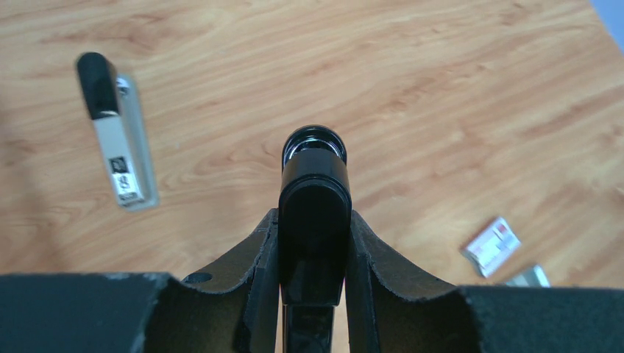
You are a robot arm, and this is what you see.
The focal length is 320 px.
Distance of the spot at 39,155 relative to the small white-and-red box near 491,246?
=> 502 mm
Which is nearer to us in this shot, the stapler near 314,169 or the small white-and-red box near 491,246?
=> The stapler
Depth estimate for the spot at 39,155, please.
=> 317 mm
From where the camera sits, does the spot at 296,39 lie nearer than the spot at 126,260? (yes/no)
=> No
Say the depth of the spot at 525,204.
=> 410 mm
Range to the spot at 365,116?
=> 395 mm
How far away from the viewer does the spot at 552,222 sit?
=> 411 mm
